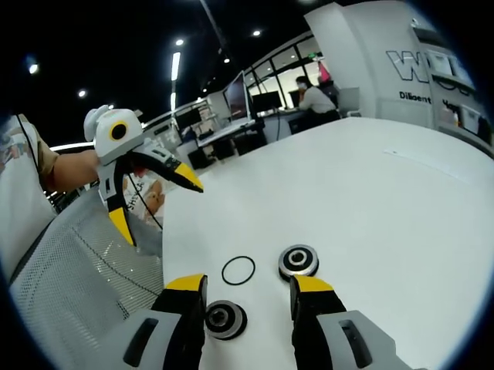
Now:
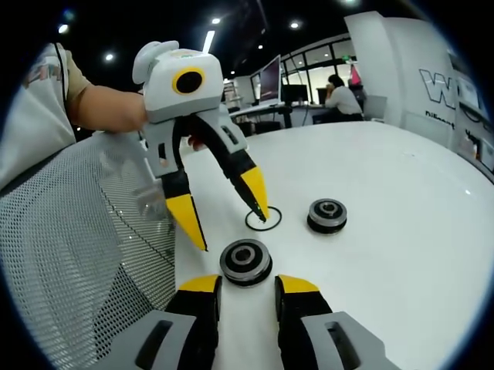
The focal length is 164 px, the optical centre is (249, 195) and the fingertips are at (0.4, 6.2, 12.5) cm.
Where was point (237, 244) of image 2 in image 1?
[212, 306]
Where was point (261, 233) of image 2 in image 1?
[237, 287]
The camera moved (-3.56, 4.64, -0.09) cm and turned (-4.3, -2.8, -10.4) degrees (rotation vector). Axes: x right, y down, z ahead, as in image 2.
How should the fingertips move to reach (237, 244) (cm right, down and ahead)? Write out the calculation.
Same point in image 1: (212, 306)
Lens distortion: too large to triangulate
Estimated depth ~ 14.0 cm
Right of the camera ~ -1.0 cm
Down from the camera ~ 4.4 cm
Offset = (right, down, depth) - fingertips = (-1.0, 4.4, 14.0) - (0.4, 6.2, 12.5) = (-1.4, -1.8, 1.5) cm
Between the fingers? no
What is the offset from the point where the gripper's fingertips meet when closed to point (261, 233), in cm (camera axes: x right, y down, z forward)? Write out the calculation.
Same point in image 1: (237, 287)
Lens distortion: too large to triangulate
Estimated depth ~ 17.1 cm
Right of the camera = (x - centre x) * depth / focal length = (261 - 249) * 17.1 / 164 = 1.3 cm
Down from the camera = (y - centre y) * depth / focal length = (233 - 195) * 17.1 / 164 = 4.0 cm
Offset = (right, down, depth) - fingertips = (1.3, 4.0, 17.1) - (0.4, 6.2, 12.5) = (0.9, -2.2, 4.6) cm
Between the fingers? no
